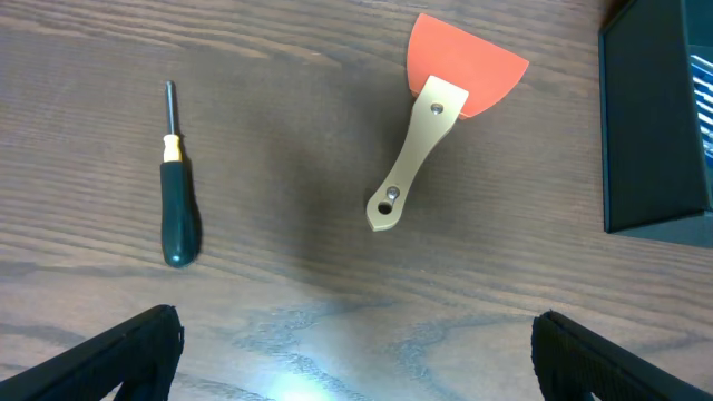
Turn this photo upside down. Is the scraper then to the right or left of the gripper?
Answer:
left
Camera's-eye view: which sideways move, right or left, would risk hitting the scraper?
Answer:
right
